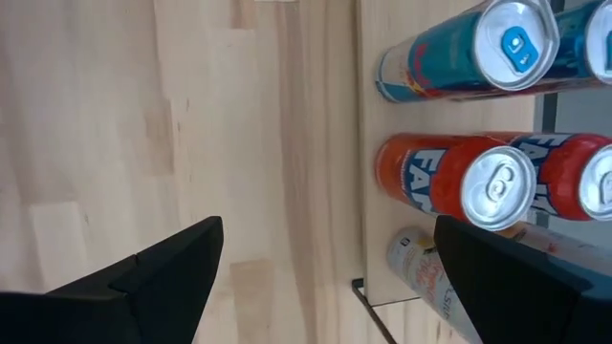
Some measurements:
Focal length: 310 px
[request] If a point cloud filter discards everything nearer than a cutoff distance, which of the red Fanta can seen at (462, 177) or the white can seen at (413, 257) could survive while the other is cut?
[1] the white can [2] the red Fanta can
[reply] 1
[request] Suppose a haze effect is added that grows stronger toward the bottom of the picture; which of the red Fanta can seen at (462, 177) or the blue can seen at (485, 52) looks hazier?
[1] the red Fanta can [2] the blue can
[reply] 1
[request] If you ran a tape measure from the lens to each object, which of the white can seen at (413, 257) or the red Fanta can seen at (462, 177) would give the smaller reading?
[1] the red Fanta can [2] the white can
[reply] 1
